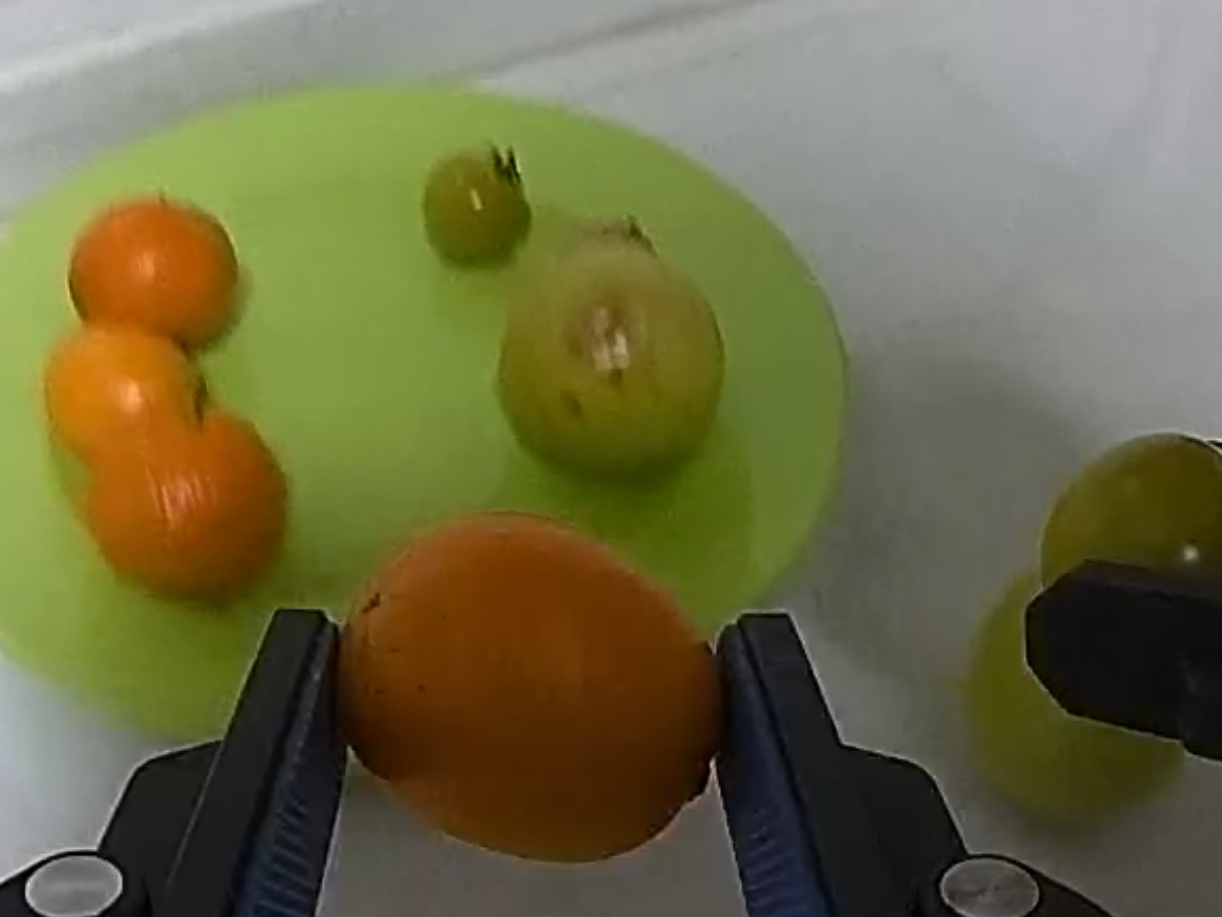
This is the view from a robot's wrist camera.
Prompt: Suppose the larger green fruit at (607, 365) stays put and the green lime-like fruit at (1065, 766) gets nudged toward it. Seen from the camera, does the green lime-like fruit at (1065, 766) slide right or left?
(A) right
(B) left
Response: (B) left

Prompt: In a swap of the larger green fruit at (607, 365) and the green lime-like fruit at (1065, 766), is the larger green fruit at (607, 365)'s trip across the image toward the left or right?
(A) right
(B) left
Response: (A) right

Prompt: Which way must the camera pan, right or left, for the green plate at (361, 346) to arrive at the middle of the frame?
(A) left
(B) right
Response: (A) left

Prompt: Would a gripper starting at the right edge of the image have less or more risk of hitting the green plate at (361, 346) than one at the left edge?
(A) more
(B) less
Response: (B) less

